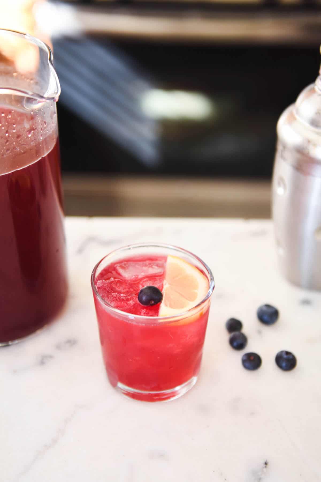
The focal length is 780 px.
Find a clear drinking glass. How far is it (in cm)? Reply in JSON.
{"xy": [152, 338], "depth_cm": 52.1}
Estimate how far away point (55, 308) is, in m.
0.615
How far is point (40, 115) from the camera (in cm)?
55.1
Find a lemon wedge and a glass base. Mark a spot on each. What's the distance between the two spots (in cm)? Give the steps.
Lemon wedge: at (182, 287), depth: about 54.9 cm
Glass base: at (157, 393), depth: about 54.7 cm
Difference across the image: about 7.6 cm
Depth difference = 54.9 - 54.7 = 0.2 cm
Total distance = sqrt(difference across the image^2 + depth difference^2) = sqrt(7.6^2 + 0.2^2) = 7.6 cm
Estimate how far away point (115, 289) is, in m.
0.549
